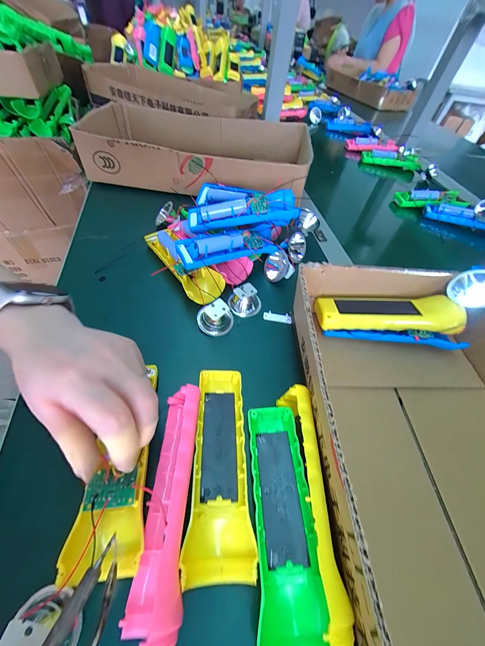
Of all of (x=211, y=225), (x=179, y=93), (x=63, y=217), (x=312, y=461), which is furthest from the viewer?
(x=63, y=217)

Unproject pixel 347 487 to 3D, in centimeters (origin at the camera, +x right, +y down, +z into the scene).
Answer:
(6.3, 10.0, 15.1)

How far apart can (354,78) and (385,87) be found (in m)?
0.156

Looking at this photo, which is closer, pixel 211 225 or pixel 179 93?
pixel 211 225

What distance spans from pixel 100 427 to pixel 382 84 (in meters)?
1.347

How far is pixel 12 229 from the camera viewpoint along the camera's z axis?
68.0 centimetres

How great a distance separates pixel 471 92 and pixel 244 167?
1622 millimetres

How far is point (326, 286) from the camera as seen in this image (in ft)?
0.953

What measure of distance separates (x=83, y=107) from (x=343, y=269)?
2.721 ft

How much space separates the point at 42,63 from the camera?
519 millimetres

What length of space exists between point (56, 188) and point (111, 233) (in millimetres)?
390

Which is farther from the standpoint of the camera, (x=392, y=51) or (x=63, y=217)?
(x=392, y=51)

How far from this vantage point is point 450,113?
54.96 inches

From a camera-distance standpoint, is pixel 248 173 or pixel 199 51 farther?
pixel 199 51

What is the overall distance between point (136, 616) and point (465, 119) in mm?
2294

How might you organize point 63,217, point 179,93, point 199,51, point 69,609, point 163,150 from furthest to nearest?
point 199,51 > point 63,217 > point 179,93 > point 163,150 > point 69,609

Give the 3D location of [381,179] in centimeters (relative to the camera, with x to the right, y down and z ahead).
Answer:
(39.7, -41.1, 71.3)

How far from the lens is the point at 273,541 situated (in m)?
0.185

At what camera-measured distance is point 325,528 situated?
0.168 metres

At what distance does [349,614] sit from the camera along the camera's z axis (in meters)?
0.142

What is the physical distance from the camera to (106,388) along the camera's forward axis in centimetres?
16.2

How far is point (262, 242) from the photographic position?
1.138 feet

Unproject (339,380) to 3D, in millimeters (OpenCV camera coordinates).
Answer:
(104, 62, 267)
